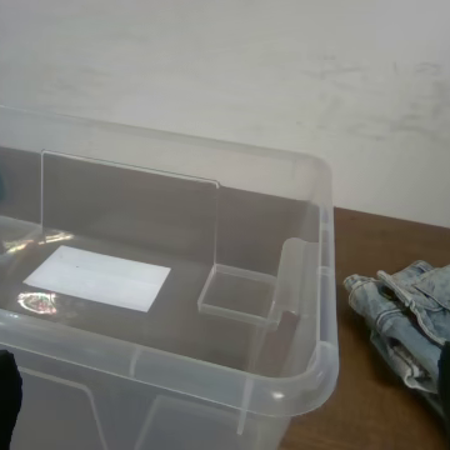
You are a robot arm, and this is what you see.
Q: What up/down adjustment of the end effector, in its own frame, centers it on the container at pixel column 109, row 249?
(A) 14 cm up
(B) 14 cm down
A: B
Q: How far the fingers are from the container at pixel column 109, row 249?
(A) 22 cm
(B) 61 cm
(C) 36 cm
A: C
